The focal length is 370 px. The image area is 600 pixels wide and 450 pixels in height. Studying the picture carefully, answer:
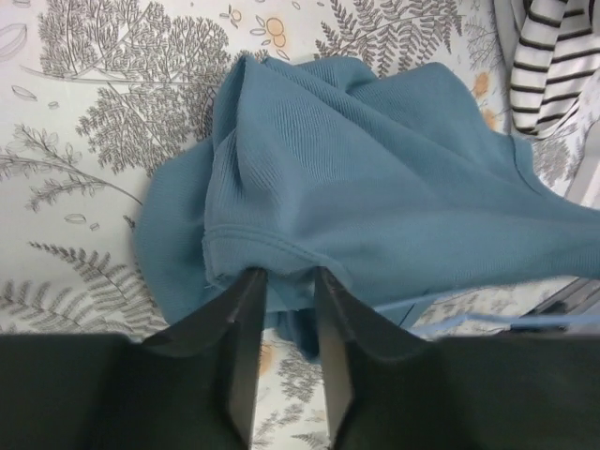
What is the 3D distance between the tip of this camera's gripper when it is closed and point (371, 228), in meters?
0.048

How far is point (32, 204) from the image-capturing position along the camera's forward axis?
17.0 cm

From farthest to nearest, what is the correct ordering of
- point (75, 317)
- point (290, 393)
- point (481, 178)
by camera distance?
point (290, 393) → point (481, 178) → point (75, 317)

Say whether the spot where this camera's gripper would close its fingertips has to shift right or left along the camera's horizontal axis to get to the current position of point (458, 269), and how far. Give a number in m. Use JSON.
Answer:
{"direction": "right", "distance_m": 0.087}

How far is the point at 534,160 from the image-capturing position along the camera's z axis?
1.311 ft

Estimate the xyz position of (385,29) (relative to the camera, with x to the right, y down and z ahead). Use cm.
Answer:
(6.6, -14.1, 25.8)

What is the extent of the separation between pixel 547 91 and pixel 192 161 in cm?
34.7

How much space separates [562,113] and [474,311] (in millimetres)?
215

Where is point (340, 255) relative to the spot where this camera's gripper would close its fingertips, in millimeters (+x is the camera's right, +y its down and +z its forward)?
(23, -6, 14)

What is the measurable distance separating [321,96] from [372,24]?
88 millimetres

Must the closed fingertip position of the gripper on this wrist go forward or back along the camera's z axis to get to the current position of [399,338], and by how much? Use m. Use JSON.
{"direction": "back", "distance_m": 0.074}

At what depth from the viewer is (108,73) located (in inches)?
6.92

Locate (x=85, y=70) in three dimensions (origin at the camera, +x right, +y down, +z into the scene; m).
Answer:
(-0.097, -0.074, 0.171)

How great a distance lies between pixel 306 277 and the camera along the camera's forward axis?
149 mm

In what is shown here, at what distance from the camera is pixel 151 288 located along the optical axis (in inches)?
7.71

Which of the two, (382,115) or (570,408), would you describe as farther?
(382,115)

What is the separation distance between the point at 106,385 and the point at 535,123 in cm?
42.7

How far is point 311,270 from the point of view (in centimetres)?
14.7

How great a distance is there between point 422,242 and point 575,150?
40.3 centimetres

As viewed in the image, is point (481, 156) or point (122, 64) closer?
point (122, 64)

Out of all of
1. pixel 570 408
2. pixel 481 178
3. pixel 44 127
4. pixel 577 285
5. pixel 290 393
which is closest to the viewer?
pixel 570 408

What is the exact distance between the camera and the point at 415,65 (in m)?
0.280

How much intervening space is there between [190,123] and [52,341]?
0.601 feet

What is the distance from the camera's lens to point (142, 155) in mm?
191

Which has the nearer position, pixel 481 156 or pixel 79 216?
pixel 79 216

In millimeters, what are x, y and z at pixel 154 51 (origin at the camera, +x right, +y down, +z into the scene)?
(-70, -90, 184)

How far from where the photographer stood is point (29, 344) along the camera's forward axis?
0.033 metres
